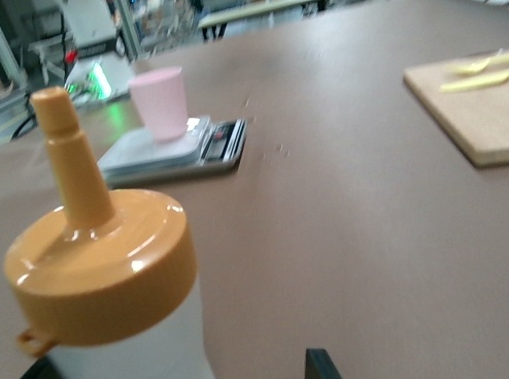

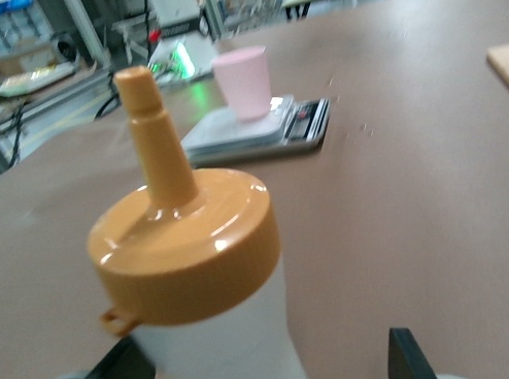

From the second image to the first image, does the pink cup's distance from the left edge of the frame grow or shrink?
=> shrink
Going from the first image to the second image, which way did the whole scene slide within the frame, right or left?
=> right
